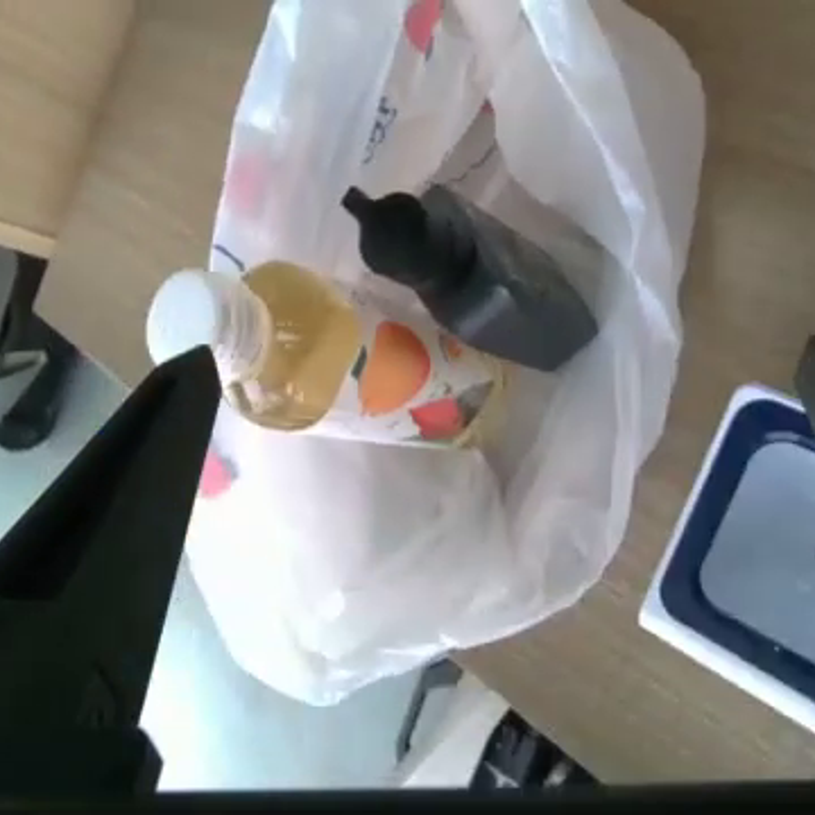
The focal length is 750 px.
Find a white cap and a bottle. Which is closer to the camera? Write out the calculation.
White cap: at (209, 313), depth ≈ 25.6 cm
Bottle: at (329, 370), depth ≈ 28.9 cm
Depths: 25.6 < 28.9
Closer: white cap
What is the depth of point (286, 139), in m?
0.301
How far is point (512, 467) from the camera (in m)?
0.383
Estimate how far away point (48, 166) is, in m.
0.606
